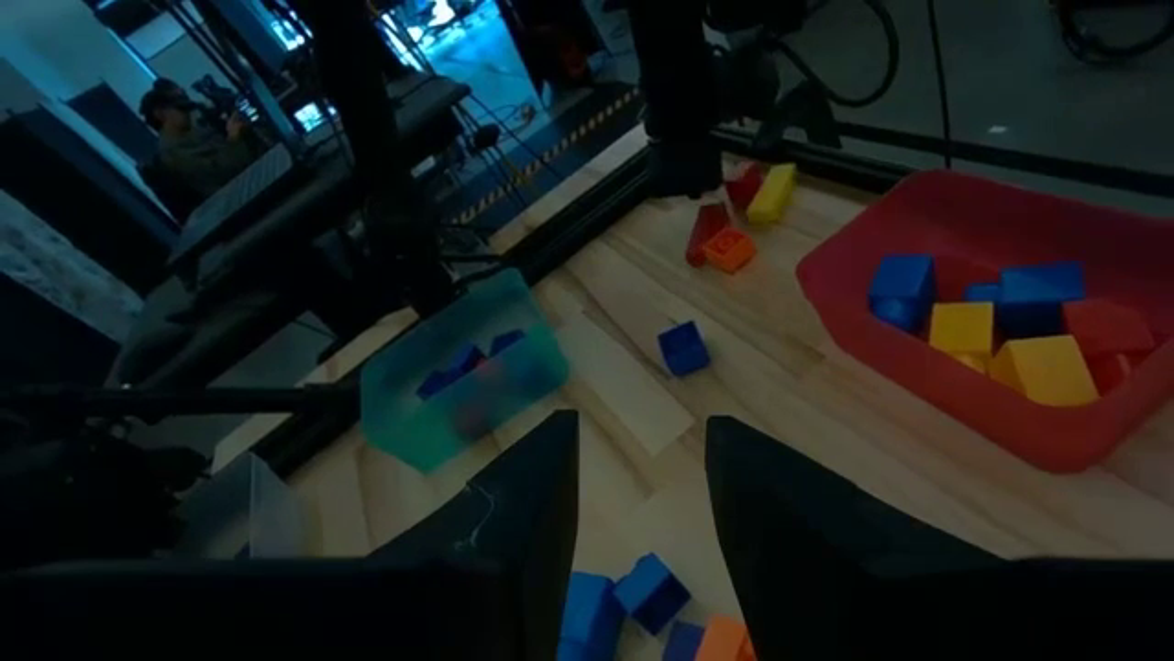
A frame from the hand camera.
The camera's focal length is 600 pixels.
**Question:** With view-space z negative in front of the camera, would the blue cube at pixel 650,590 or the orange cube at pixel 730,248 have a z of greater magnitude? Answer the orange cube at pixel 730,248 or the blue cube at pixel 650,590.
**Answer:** The orange cube.

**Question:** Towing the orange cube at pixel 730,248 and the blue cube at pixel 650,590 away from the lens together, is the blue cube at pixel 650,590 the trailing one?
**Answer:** Yes.

